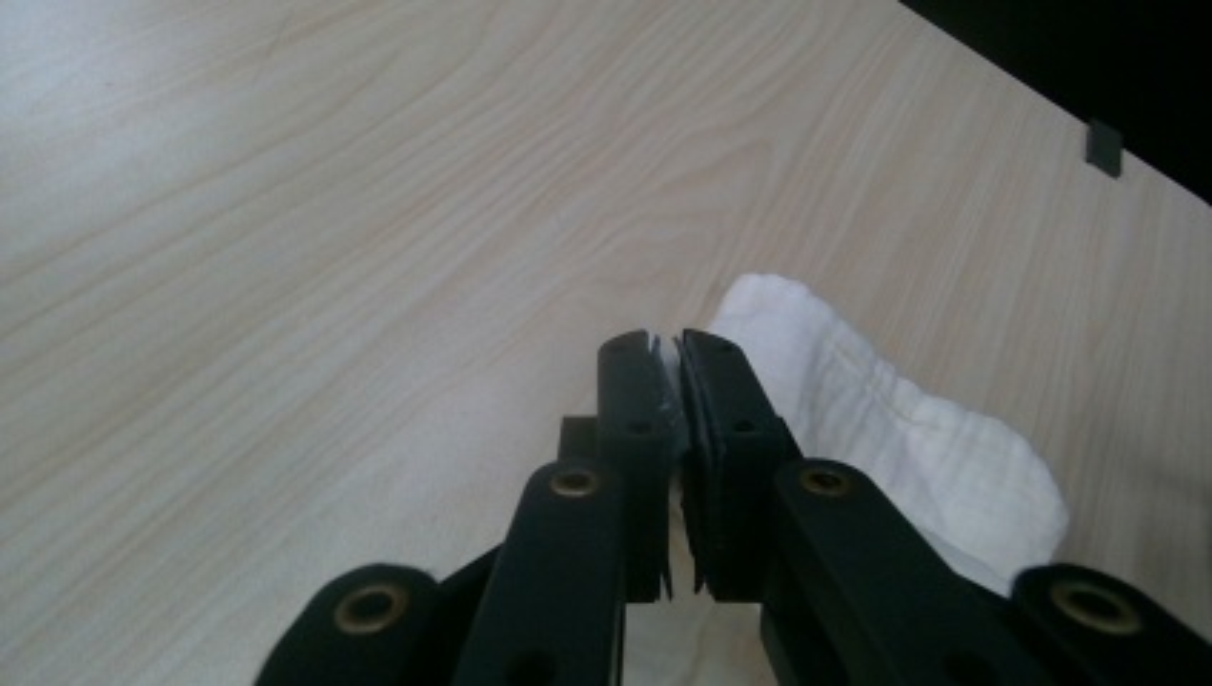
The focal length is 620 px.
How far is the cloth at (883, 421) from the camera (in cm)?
19.6
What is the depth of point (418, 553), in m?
0.162
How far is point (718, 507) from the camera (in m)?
0.076
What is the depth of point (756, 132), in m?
0.282
